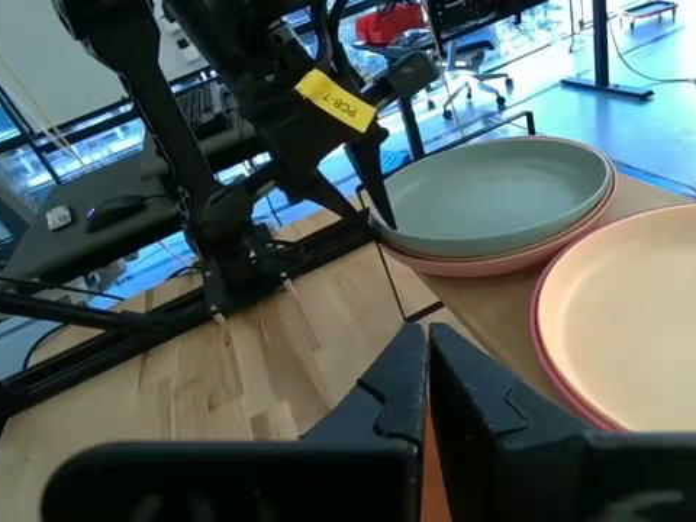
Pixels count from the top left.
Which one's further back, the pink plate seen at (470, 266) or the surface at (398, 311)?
I think the surface at (398, 311).
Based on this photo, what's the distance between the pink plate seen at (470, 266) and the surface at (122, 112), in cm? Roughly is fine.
About 301 centimetres.
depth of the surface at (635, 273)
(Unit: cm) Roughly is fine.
About 27 centimetres from the camera.
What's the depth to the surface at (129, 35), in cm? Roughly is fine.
It's about 49 centimetres away.
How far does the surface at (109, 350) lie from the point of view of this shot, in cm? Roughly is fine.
About 68 centimetres from the camera.
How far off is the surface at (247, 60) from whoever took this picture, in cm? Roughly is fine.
Roughly 29 centimetres.
